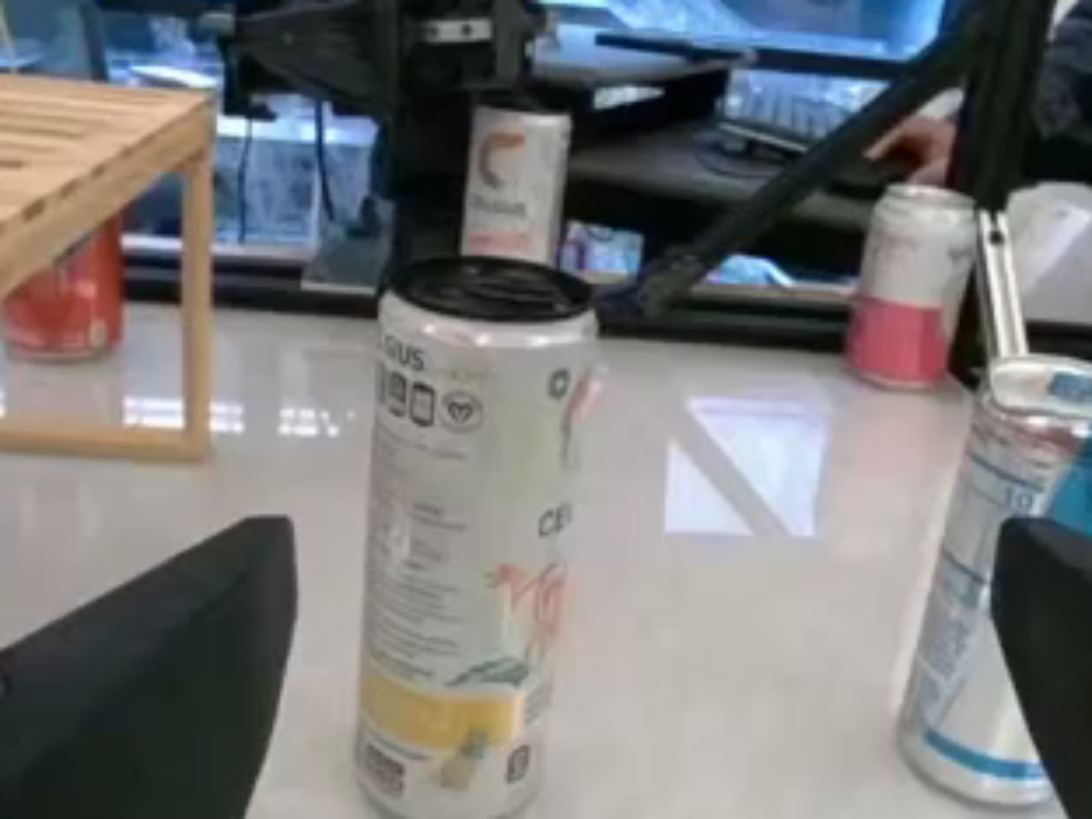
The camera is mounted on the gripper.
Which has the larger distance to the camera, the red-sided can at (x=918, y=264) or the slim silver canned beverage at (x=481, y=316)? Format: JSON
Answer: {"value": "red-sided can"}
